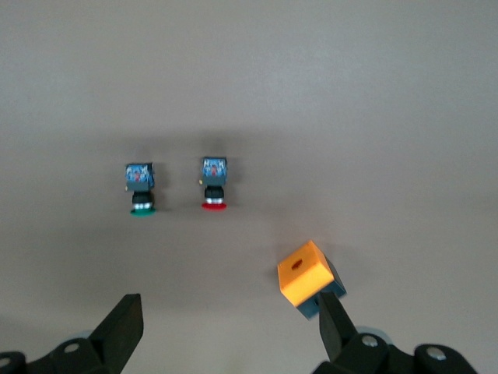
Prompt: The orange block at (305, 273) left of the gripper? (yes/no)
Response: no

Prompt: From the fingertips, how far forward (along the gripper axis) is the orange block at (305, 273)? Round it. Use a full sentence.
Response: Depth-wise, along the approach, the orange block at (305, 273) lies in front of the fingers by 25 cm.

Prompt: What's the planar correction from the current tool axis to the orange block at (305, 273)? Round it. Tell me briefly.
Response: Shift 9 cm right and 9 cm down.

